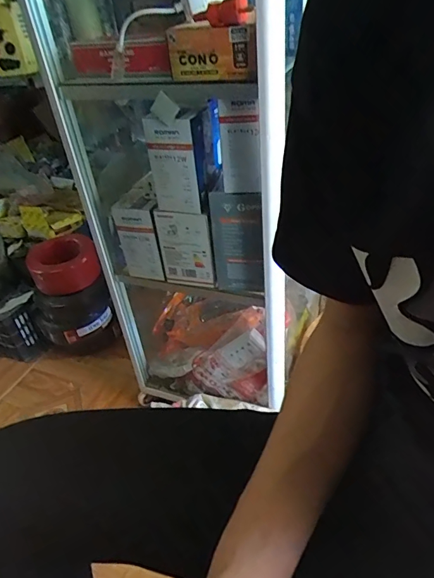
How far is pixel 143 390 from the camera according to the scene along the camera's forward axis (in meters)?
1.138

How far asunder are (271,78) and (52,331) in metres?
0.968

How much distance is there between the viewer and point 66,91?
639mm

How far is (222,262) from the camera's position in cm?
77.2

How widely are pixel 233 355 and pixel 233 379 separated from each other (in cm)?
6.7

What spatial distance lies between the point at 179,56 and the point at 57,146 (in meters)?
1.643

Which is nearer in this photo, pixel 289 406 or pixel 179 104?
pixel 289 406

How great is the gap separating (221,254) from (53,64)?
0.390 metres

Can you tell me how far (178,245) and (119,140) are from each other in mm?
698

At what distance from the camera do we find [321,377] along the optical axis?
1.214 feet

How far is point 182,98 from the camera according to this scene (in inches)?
24.63

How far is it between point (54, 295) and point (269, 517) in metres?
1.060

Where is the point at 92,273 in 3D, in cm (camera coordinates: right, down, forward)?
(-36.9, -4.6, 126.4)

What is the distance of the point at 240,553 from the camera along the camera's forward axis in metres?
0.301

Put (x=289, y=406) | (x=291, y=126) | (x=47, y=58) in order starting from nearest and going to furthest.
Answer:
(x=291, y=126), (x=289, y=406), (x=47, y=58)

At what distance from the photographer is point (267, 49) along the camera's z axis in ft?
1.748

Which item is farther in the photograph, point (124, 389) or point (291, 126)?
point (124, 389)

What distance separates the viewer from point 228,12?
0.529m

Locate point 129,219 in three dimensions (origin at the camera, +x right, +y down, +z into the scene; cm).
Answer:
(-16.3, -13.0, 79.1)

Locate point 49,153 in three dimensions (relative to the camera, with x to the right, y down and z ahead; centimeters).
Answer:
(-78.1, -63.1, 197.9)

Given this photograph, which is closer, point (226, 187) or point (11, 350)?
point (226, 187)

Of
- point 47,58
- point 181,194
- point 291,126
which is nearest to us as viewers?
point 291,126

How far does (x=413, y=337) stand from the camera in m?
0.291
